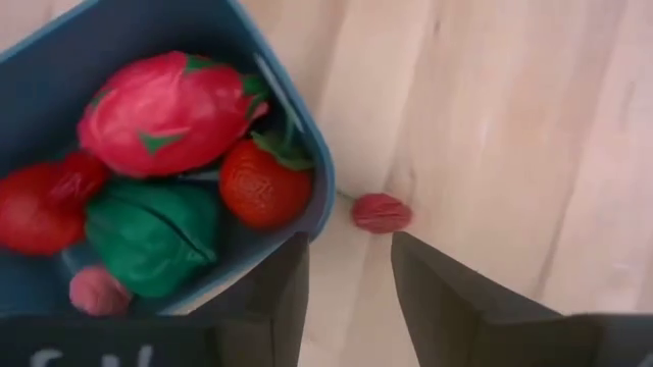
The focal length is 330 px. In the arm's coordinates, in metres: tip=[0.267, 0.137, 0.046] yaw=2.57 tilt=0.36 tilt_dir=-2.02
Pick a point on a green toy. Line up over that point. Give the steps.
Green toy: at (153, 234)
Where the gripper would land: (350, 221)
Offset right in the picture: about -0.082 m
Offset up in the picture: about -0.003 m
Picture right, in the arm's axes = (cos(yaw), sin(yaw)) = (cos(2.57), sin(2.57)) = (-0.841, 0.541)
Picture up, in the arm's axes = (-sin(yaw), cos(yaw)) = (-0.541, -0.841)
Move = offset right * picture right + offset up * picture up = -0.082 * (-0.841, 0.541) + (-0.003) * (-0.541, -0.841) = (0.071, -0.042) m
Target = tip + move = (0.267, 0.137) + (0.071, -0.042) = (0.338, 0.095) m
Distance to move = sqrt(0.071^2 + (-0.042)^2) = 0.082 m
Lined up before the move (within 0.02 m)? 0.082 >= 0.02, so no
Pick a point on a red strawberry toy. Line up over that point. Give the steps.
Red strawberry toy: at (264, 184)
Where the gripper would land: (350, 221)
Offset right in the picture: about -0.037 m
Offset up in the picture: about 0.018 m
Picture right, in the arm's axes = (cos(yaw), sin(yaw)) = (cos(2.57), sin(2.57)) = (-0.841, 0.541)
Picture up, in the arm's axes = (-sin(yaw), cos(yaw)) = (-0.541, -0.841)
Move = offset right * picture right + offset up * picture up = -0.037 * (-0.841, 0.541) + 0.018 * (-0.541, -0.841) = (0.021, -0.035) m
Target = tip + move = (0.267, 0.137) + (0.021, -0.035) = (0.288, 0.102) m
Distance to move = sqrt(0.021^2 + (-0.035)^2) = 0.041 m
Lined up before the move (within 0.02 m)? 0.041 >= 0.02, so no
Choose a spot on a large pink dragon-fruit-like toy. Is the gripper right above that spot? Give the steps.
Large pink dragon-fruit-like toy: at (167, 102)
Where the gripper would land: (350, 221)
Offset right in the picture: about -0.070 m
Offset up in the picture: about 0.049 m
Picture right, in the arm's axes = (cos(yaw), sin(yaw)) = (cos(2.57), sin(2.57)) = (-0.841, 0.541)
Picture up, in the arm's axes = (-sin(yaw), cos(yaw)) = (-0.541, -0.841)
Move = offset right * picture right + offset up * picture up = -0.070 * (-0.841, 0.541) + 0.049 * (-0.541, -0.841) = (0.032, -0.079) m
Target = tip + move = (0.267, 0.137) + (0.032, -0.079) = (0.299, 0.058) m
Distance to move = sqrt(0.032^2 + (-0.079)^2) = 0.085 m
Lined up (within 0.02 m)? 0.085 >= 0.02, so no
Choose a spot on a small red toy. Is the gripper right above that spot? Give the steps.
Small red toy: at (381, 213)
Where the gripper would land: (350, 221)
Offset right in the picture: about 0.014 m
Offset up in the picture: about 0.004 m
Picture right, in the arm's axes = (cos(yaw), sin(yaw)) = (cos(2.57), sin(2.57)) = (-0.841, 0.541)
Picture up, in the arm's axes = (-sin(yaw), cos(yaw)) = (-0.541, -0.841)
Move = offset right * picture right + offset up * picture up = 0.014 * (-0.841, 0.541) + 0.004 * (-0.541, -0.841) = (-0.014, 0.004) m
Target = tip + move = (0.267, 0.137) + (-0.014, 0.004) = (0.253, 0.141) m
Distance to move = sqrt((-0.014)^2 + 0.004^2) = 0.015 m
Lined up (within 0.02 m)? 0.015 < 0.02, so yes
